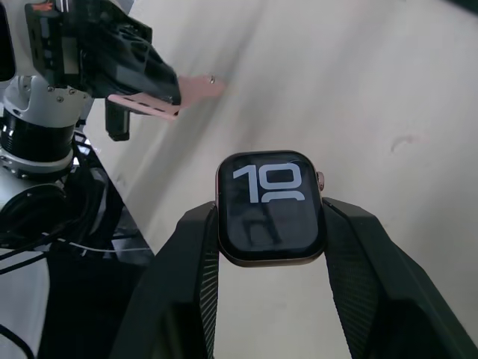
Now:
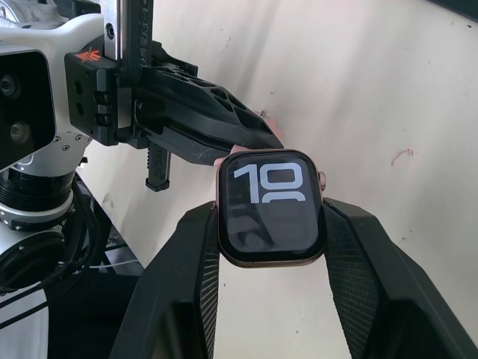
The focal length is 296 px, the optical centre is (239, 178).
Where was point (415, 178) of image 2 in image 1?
[399, 165]
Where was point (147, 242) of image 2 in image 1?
[151, 218]
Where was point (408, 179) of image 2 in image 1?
[392, 166]
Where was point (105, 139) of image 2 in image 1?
moved
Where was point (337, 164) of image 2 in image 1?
[331, 150]
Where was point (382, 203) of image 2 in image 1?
[367, 187]
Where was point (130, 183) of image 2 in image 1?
[141, 164]
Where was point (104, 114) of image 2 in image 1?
moved
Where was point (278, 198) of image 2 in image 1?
moved
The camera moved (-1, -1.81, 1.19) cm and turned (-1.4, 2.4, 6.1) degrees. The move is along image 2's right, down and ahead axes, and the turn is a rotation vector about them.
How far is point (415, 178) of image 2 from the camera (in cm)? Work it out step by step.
In image 1: (399, 165)
Lens distortion: small
Corrected for the turn = (399, 165) rotated by (1.4, -2.4, -6.1) degrees = (381, 142)
Parallax in y = 142 − 178 = -36 px
Pixels from centre = 142 − 178 = -36 px
Depth = (focal length × move down − pixels from centre × move ahead) ÷ parallax = (296 × (-1.81) − (-36) × 1.19) ÷ (-36) = (-535.76 − (-42.84)) ÷ (-36) = -492.92 ÷ (-36) = 13.7 cm
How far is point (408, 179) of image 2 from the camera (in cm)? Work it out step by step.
In image 1: (392, 166)
Lens distortion: small
Corrected for the turn = (392, 166) rotated by (1.4, -2.4, -6.1) degrees = (374, 144)
Parallax in y = 144 − 179 = -35 px
Pixels from centre = 144 − 178 = -34 px
Depth = (focal length × move down − pixels from centre × move ahead) ÷ parallax = (296 × (-1.81) − (-34) × 1.19) ÷ (-35) = (-535.76 − (-40.46)) ÷ (-35) = -495.3 ÷ (-35) = 14.2 cm
